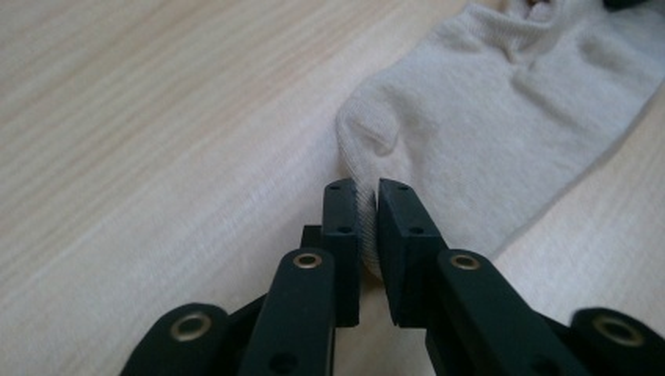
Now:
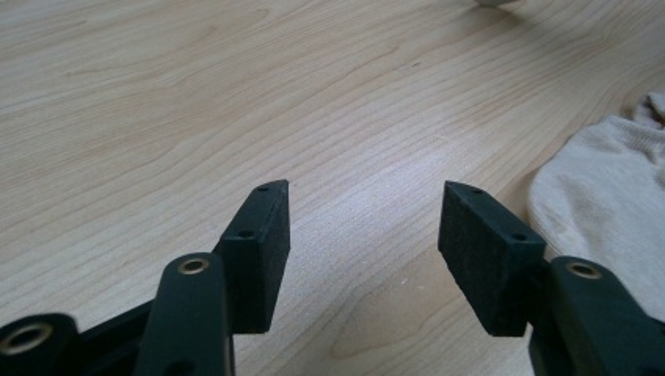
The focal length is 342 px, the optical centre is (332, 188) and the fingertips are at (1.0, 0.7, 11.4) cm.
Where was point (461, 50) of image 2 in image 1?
out of view
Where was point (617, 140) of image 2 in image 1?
[474, 35]
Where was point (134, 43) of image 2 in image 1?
out of view
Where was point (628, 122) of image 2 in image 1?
[487, 12]
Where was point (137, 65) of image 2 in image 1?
out of view
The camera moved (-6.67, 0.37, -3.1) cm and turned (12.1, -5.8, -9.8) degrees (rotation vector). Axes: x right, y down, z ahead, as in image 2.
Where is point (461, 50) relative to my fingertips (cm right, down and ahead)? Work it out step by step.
In image 1: out of view, so can't triangulate
Estimated depth ~ 23.0 cm
Right of the camera = (x - centre x) * depth / focal length = (461 - 332) * 23.0 / 342 = 8.7 cm
Down from the camera = (y - centre y) * depth / focal length = (50 - 188) * 23.0 / 342 = -9.3 cm
From the fingertips = (right, down, depth) - fingertips = (8.7, -9.3, 23.0) - (1.0, 0.7, 11.4) = (7.7, -10.0, 11.6) cm
Between the fingers? no
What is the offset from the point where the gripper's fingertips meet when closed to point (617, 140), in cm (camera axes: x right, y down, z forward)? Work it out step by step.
In image 1: (474, 35)
Lens distortion: small
Without the rotation = (474, 35) rotated by (-12.1, 5.8, 9.8) degrees = (524, 138)
Shift in x = 524 - 617 = -93 px
Pixels from centre = 524 - 332 = 192 px
Depth = (focal length * move right - pixels from centre * move ahead) / shift = (342 * (-6.67) - 192 * (-3.1)) / (-93) = (-2281.14 - (-595.2)) / (-93) = -1685.94 / (-93) = 18.1 cm
Right of the camera ~ 15.3 cm
Down from the camera ~ -2.6 cm
From the fingertips = (right, down, depth) - fingertips = (15.3, -2.6, 18.1) - (1.0, 0.7, 11.4) = (14.3, -3.3, 6.7) cm
Between the fingers? no
